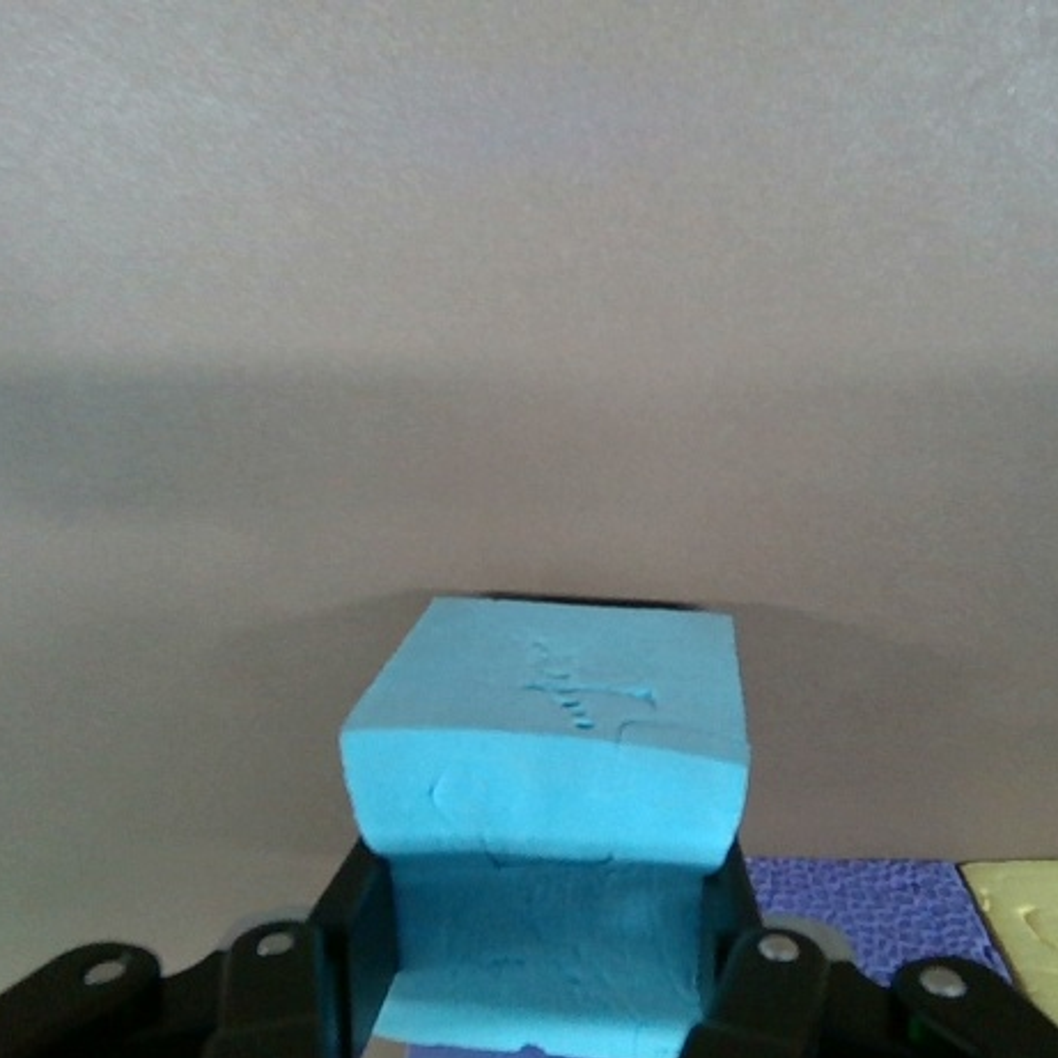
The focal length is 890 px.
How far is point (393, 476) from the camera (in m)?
0.189
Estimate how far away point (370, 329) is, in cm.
17.9
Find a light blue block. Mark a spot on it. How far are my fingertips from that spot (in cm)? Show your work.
Where the fingertips would meet: at (550, 897), depth ≈ 16.4 cm
Light blue block: at (545, 756), depth ≈ 12.9 cm
Forward = object depth − fingertip depth = 12.9 − 16.4 = -3.5 cm
Right of the fingertips ≈ 0.1 cm
Down from the fingertips ≈ -3.4 cm
Distance = √(forward² + right² + down²) = √((-3.5)² + 0.1² + (-3.4)²) = 4.9 cm
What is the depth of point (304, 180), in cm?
17.0
